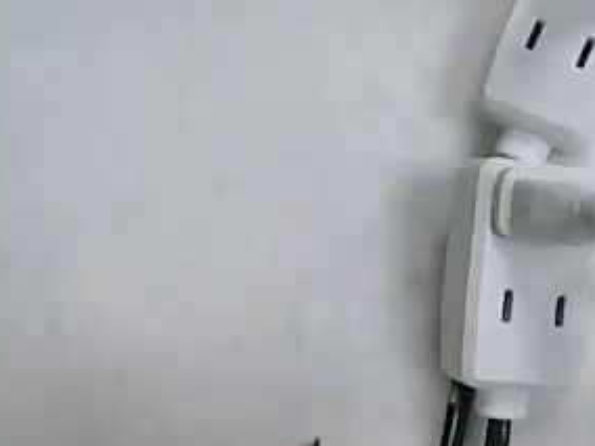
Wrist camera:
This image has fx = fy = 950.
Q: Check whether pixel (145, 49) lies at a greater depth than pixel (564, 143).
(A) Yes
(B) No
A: (A) Yes
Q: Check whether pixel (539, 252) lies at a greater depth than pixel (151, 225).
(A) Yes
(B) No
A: (B) No
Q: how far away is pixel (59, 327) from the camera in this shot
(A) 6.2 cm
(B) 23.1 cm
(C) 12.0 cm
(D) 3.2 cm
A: (B) 23.1 cm
